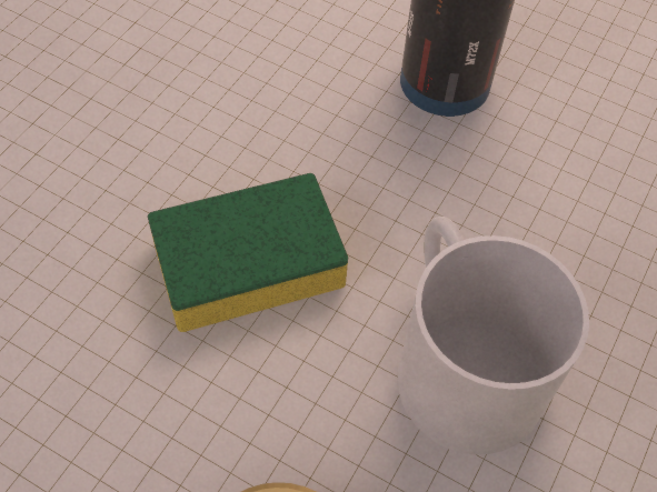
| depth of the sponge located at column 248, row 251 | 52.9 cm |
| the spot at pixel column 486, row 133 compared to the spot at pixel column 485, row 260, nearer | the spot at pixel column 485, row 260 |
| straight-line distance the spot at pixel column 485, row 260 to the mug located at column 490, row 335 | 7.1 cm |
| distance from the sponge located at column 248, row 251 to the spot at pixel column 499, row 330 | 16.1 cm |
| the spot at pixel column 277, row 202 distance from lens | 54.9 cm |
| depth of the mug located at column 490, row 335 | 53.7 cm |
| depth at the spot at pixel column 499, row 330 | 53.9 cm |
| the spot at pixel column 277, row 202 to the spot at pixel column 188, row 258 dist | 6.6 cm |
